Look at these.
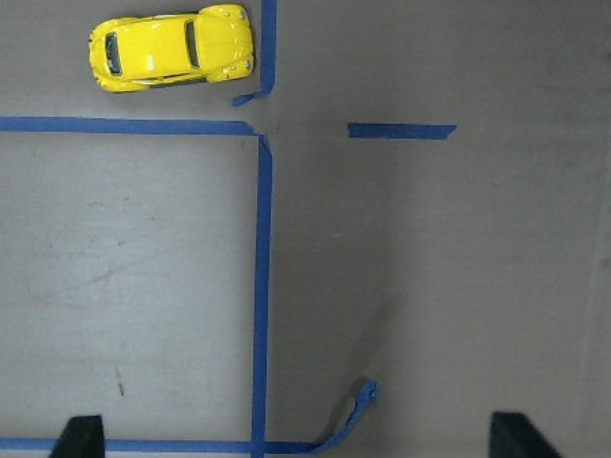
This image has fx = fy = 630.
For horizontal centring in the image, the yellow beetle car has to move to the right.
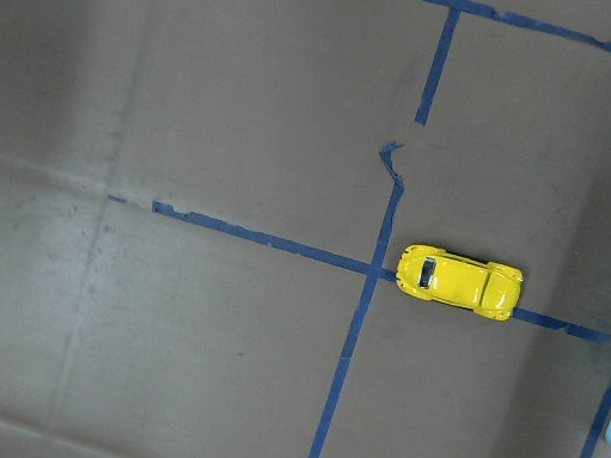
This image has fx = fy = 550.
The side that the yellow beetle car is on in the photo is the right.
